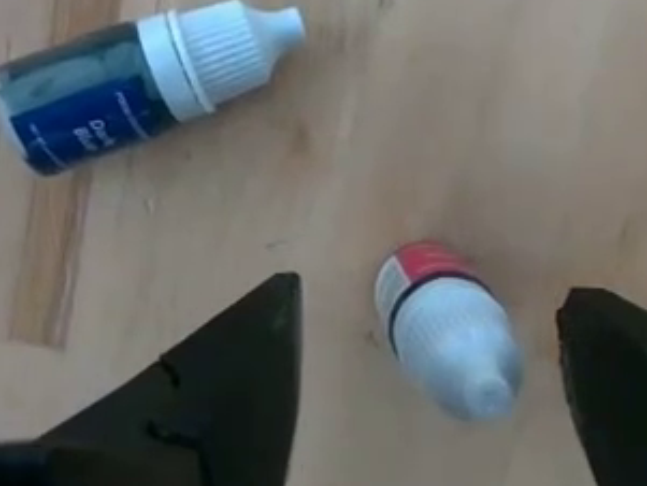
In a mirror-image copy of the picture, is the white cap @ <213, 48> farther right than the bottle @ <91, 95>?
[A] no [B] yes
A
If a spotlight sweeping sideways lit the white cap @ <213, 48> first and then the bottle @ <91, 95>, which way was it moving, left or right?
[A] right [B] left
B
